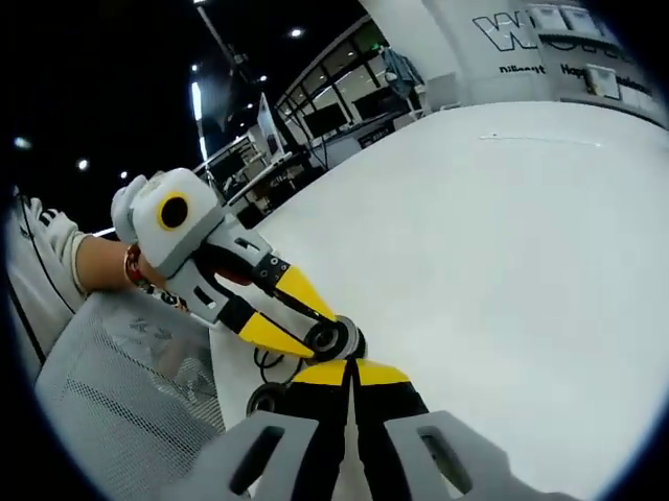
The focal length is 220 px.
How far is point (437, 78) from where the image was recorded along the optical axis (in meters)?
1.521

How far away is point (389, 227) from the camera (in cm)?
24.4

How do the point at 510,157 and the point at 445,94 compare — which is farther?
the point at 445,94

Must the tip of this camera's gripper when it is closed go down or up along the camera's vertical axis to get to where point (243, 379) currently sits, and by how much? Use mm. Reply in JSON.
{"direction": "down", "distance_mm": 51}

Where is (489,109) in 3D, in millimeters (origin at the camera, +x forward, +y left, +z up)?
(527, -520, 527)

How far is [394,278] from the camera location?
0.588ft

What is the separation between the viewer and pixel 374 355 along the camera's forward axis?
133mm

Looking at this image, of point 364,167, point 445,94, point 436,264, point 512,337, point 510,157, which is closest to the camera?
point 512,337

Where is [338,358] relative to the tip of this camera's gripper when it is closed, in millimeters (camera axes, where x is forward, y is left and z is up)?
(-2, 7, 0)

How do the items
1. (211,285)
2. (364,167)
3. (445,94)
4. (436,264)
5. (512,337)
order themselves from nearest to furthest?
(512,337)
(211,285)
(436,264)
(364,167)
(445,94)

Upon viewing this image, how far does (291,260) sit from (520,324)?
27.2 cm

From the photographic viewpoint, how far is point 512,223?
150 mm

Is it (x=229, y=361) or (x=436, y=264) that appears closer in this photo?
(x=436, y=264)

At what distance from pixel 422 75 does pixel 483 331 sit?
257.1 cm

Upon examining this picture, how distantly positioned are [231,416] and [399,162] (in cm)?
48.4

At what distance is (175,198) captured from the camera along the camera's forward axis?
0.117 meters

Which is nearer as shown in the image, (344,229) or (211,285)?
(211,285)

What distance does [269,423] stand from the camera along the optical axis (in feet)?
0.163

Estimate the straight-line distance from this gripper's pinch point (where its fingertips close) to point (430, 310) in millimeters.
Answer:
61

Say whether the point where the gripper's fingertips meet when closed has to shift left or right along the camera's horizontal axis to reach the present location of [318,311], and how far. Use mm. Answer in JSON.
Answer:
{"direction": "left", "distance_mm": 21}

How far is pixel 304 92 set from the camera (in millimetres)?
3720

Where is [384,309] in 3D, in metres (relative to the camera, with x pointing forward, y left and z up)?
(0.159, -0.030, -0.039)

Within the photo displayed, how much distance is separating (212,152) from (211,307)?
18.492ft

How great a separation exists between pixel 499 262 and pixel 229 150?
5672 mm

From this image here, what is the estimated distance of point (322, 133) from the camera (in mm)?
2405

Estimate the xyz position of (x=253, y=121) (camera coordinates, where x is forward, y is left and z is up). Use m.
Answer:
(4.204, 2.128, 3.188)

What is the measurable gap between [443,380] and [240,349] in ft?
0.641
